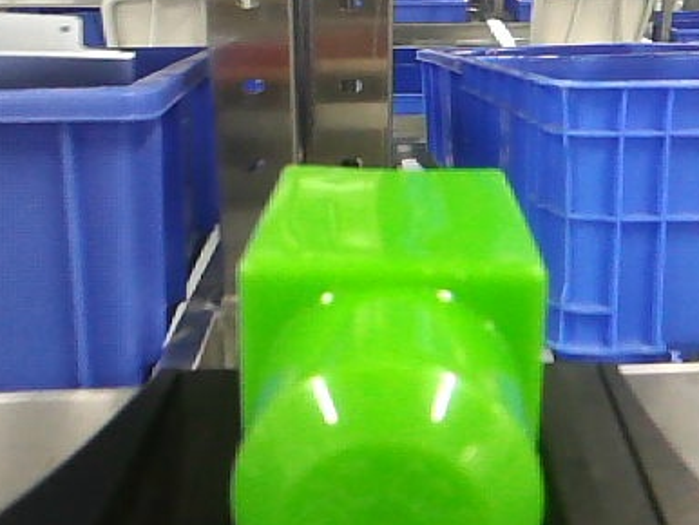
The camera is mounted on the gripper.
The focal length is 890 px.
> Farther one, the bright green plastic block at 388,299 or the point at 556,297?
The point at 556,297.
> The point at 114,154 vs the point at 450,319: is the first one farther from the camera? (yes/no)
Yes.
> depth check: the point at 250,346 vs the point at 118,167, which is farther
The point at 118,167.
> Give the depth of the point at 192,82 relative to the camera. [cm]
50.7 cm.
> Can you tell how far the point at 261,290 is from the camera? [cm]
8.8 cm.
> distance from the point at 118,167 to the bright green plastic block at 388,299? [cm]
38.1 cm.
